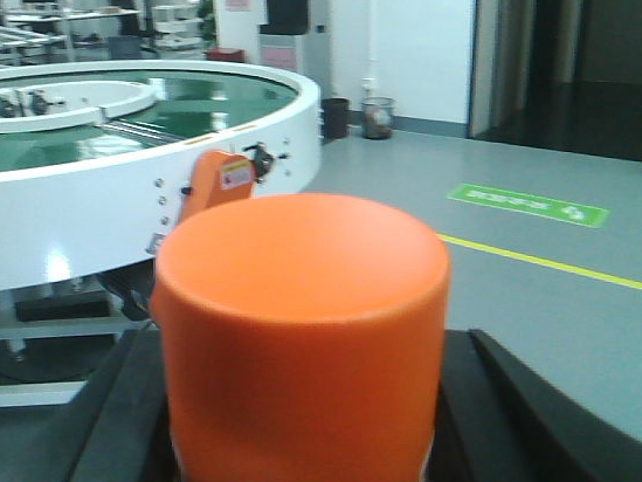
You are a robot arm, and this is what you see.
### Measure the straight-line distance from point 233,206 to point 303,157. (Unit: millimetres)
I'd say 1552 mm.

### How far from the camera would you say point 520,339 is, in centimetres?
The camera is 199.0 cm from point 520,339.

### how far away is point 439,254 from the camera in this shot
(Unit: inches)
The camera is 3.5 in from point 439,254.

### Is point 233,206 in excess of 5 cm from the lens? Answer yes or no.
Yes

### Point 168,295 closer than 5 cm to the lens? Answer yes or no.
No

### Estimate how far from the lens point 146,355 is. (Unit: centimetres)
10.1 cm.

